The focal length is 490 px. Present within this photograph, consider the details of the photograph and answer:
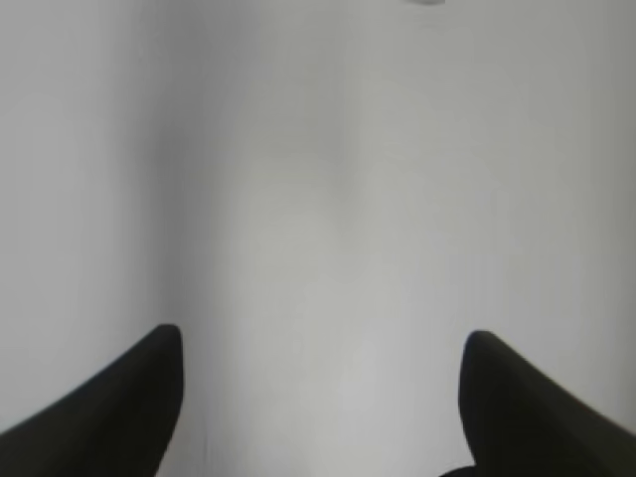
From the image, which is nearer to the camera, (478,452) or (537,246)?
(478,452)

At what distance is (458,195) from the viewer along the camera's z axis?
0.361m

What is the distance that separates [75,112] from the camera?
350mm

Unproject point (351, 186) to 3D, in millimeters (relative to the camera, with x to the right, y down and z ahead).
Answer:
(25, -26, 358)

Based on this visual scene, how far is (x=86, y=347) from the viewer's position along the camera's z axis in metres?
0.356

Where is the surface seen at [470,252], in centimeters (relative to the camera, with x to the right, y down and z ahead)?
(11.3, 2.3, 36.3)

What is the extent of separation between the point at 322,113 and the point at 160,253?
0.155 metres

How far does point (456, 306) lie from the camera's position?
0.364 meters

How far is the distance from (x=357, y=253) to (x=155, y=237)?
14.7cm

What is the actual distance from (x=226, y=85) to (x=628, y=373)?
0.366 metres

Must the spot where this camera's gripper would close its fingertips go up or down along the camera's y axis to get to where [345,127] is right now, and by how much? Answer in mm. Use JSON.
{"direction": "up", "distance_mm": 100}

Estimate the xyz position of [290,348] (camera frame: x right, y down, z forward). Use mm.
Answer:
(-20, 93, 361)

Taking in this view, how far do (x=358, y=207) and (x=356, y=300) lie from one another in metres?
0.069

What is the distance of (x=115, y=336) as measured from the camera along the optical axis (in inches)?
14.03

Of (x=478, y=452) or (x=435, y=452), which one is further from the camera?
(x=435, y=452)

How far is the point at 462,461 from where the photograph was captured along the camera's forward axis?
36.7 cm

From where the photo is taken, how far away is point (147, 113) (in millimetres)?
351

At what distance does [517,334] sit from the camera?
1.200 feet

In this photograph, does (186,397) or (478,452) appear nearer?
(478,452)

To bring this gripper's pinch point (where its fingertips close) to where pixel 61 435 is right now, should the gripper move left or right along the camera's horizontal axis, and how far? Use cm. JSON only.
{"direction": "left", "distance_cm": 4.0}

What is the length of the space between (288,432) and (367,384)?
68 millimetres

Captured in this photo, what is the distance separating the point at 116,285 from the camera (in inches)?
13.98

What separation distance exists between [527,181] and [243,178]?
8.18 inches

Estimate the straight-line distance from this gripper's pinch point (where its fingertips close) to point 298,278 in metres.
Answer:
0.240

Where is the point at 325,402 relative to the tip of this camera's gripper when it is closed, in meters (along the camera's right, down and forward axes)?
(0.003, 0.102, 0.242)
